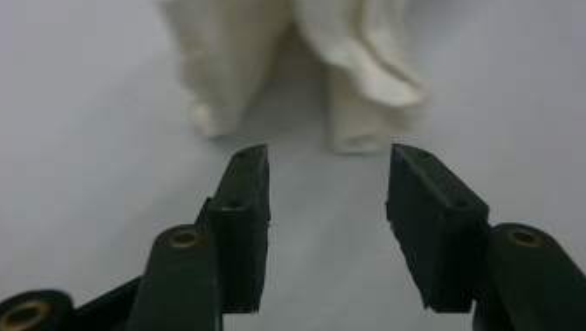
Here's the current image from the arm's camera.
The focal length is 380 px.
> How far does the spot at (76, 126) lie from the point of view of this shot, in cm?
18.9 centimeters
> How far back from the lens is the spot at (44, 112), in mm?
193 millimeters
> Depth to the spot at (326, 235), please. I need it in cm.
15.9 centimeters
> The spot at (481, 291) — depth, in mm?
67 millimeters
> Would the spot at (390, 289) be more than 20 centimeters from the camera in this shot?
no
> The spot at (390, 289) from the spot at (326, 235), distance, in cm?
3.2 centimeters
